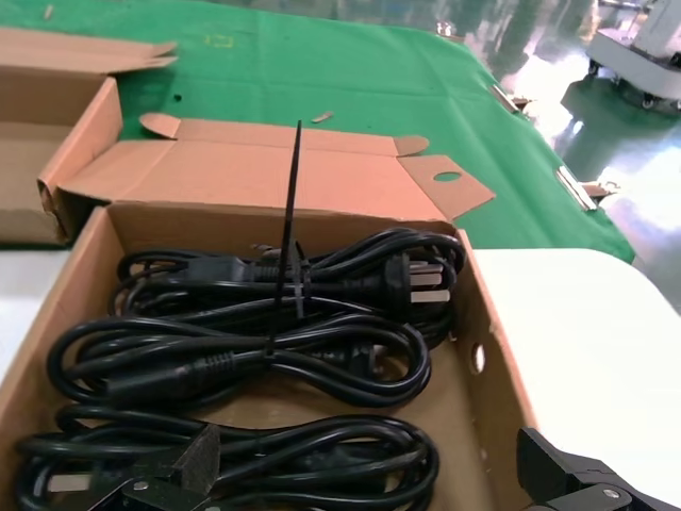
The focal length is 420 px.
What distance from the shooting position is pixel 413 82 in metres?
0.617

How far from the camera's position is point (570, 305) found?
1.112 ft

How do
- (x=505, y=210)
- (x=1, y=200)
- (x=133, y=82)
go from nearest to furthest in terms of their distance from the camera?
(x=1, y=200)
(x=505, y=210)
(x=133, y=82)

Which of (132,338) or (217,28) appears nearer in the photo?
(132,338)

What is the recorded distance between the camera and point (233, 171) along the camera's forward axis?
35.6 centimetres

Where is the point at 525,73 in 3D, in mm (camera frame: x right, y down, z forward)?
(1336, -1351, 3031)

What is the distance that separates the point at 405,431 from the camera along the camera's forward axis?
0.220m

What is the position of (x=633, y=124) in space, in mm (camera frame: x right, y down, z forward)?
(1911, -882, 2709)

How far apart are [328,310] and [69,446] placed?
139mm

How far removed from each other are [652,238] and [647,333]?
76.11 inches

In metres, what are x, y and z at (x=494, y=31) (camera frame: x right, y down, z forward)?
(1.324, -1.983, 3.611)

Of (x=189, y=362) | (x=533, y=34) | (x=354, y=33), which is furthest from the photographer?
(x=533, y=34)

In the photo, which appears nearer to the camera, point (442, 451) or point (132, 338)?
point (132, 338)

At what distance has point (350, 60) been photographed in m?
0.638

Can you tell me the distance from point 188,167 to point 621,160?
2675 mm

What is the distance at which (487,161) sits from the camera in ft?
1.625

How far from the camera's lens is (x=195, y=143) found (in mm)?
420

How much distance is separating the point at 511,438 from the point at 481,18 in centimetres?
443.9

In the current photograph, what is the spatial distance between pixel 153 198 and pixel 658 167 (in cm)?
287.5

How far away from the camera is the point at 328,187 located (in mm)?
344

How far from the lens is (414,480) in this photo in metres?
0.209

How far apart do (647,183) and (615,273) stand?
91.65 inches
